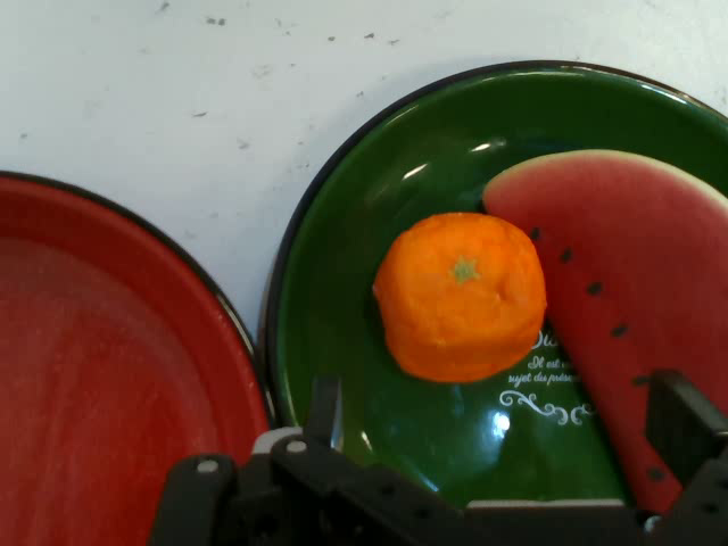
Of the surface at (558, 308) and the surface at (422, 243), the surface at (558, 308) is lower.
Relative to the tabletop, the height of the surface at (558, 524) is 17.2 cm.
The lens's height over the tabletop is 28.0 cm.
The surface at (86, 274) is 1.6 cm above the tabletop.
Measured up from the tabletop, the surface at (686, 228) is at 5.1 cm.
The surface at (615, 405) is 1.7 cm above the tabletop.
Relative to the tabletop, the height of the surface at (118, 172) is 0.0 cm.
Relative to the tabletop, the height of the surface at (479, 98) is 2.7 cm.
